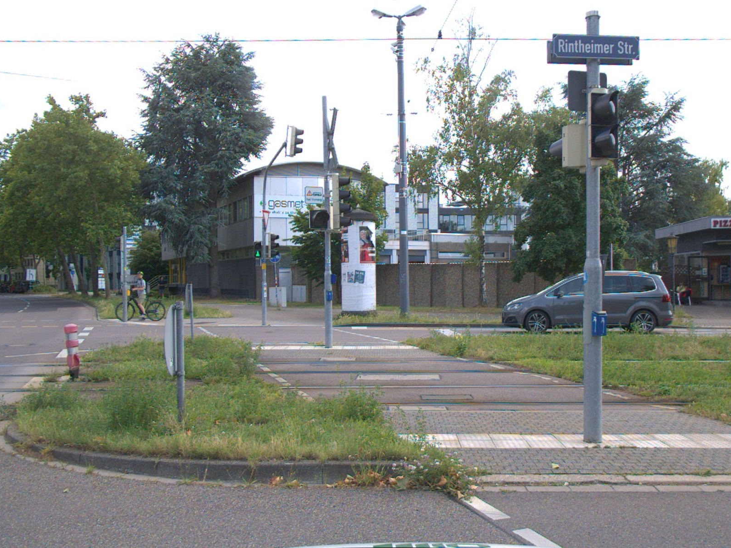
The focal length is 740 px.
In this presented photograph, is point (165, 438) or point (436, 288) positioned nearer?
point (165, 438)

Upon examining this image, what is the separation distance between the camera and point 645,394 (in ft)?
30.8

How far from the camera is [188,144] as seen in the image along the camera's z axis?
191ft

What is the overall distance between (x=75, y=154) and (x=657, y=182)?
143 feet

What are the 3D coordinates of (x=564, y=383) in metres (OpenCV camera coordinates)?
(2.84, 1.49, 10.47)

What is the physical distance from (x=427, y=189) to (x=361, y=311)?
7.10 meters

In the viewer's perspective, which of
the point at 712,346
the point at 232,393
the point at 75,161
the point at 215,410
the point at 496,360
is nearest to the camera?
the point at 215,410

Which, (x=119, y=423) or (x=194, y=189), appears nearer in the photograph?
(x=119, y=423)

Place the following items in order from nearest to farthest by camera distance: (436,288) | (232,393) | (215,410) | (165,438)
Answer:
1. (165,438)
2. (215,410)
3. (232,393)
4. (436,288)

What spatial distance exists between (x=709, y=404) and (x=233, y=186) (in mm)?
52144

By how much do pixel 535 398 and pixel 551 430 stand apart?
2151 mm

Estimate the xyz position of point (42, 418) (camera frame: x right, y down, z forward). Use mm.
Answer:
(-3184, 1362, 7406)

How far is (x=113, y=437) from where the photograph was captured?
6.17 m

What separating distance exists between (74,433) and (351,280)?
2406 centimetres

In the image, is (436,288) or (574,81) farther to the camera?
(436,288)

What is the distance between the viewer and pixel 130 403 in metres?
6.75

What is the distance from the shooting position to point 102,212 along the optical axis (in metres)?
46.1

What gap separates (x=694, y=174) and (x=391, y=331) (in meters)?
43.2

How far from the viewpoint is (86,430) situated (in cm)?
633

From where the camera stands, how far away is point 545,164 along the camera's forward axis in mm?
31437

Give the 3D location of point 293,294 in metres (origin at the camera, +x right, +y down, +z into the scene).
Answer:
(-4.88, 1.32, 50.01)

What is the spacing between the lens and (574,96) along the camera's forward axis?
6575mm

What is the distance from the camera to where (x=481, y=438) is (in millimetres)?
6581
